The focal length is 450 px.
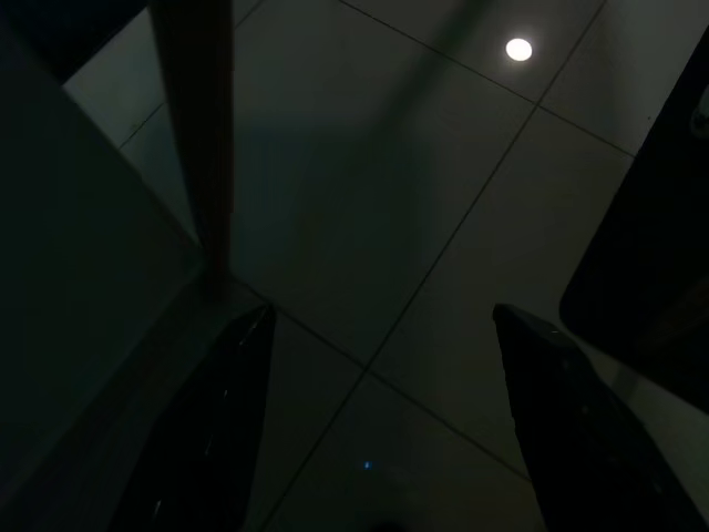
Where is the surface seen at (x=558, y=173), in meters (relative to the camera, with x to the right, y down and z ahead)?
(0.364, -0.168, 0.787)

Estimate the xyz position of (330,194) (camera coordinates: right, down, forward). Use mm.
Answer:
(-43, -130, 796)

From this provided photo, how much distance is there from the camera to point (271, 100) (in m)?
0.84

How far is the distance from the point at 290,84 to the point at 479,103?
360 millimetres

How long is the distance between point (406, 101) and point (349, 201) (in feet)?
0.74

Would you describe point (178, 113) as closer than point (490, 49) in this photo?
Yes

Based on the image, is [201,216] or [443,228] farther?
[443,228]

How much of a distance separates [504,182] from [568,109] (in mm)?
199

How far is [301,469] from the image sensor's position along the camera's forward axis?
645mm

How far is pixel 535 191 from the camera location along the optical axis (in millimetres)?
780

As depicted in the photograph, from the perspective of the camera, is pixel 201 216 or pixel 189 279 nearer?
pixel 201 216

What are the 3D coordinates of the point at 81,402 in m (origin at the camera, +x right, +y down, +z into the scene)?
(-0.362, 0.179, 0.581)

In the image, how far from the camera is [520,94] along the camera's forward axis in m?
0.83

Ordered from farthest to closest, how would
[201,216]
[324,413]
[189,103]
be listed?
[324,413], [201,216], [189,103]

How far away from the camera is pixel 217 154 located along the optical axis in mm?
406

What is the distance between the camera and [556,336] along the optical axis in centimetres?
8.9

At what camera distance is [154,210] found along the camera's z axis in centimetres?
50.6

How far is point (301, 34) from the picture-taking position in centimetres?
87.8

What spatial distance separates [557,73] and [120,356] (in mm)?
904

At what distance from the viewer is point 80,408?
58.7 cm

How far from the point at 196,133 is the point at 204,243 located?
0.21 m

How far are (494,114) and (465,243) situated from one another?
0.860 ft

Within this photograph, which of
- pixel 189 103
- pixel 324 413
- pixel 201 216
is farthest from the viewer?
pixel 324 413
